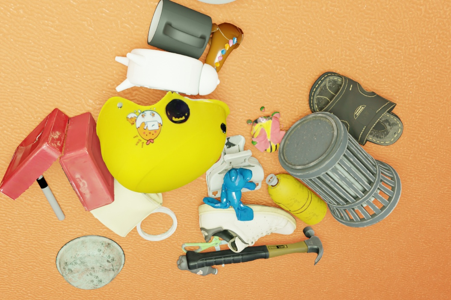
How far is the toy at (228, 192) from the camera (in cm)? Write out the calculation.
Opposite edges: (203, 202), (251, 171)
Physical span across the view: about 11.5 cm
Span in pixels = sqrt((251 - 203)^2 + (202 - 171)^2) = 57 px
Focal length: about 390 px
Distance = focal length * physical span / span in pixels = 390 * 11.5 / 57 = 78.7 cm
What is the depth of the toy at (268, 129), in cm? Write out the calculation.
Opposite edges: (262, 116), (272, 152)
Physical span across the view: about 7.8 cm
Span in pixels = sqrt((272 - 262)^2 + (152 - 116)^2) = 37 px
Distance = focal length * physical span / span in pixels = 390 * 7.8 / 37 = 82.2 cm
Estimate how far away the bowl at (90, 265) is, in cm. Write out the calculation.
Opposite edges: (55, 261), (124, 261)
Physical span across the view: about 15.9 cm
Span in pixels = 124 - 55 = 69 px
Distance = focal length * physical span / span in pixels = 390 * 15.9 / 69 = 89.9 cm
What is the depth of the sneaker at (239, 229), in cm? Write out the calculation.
Opposite edges: (199, 226), (295, 227)
Physical span across the view: about 21.8 cm
Span in pixels = sqrt((295 - 199)^2 + (227 - 226)^2) = 96 px
Distance = focal length * physical span / span in pixels = 390 * 21.8 / 96 = 88.6 cm
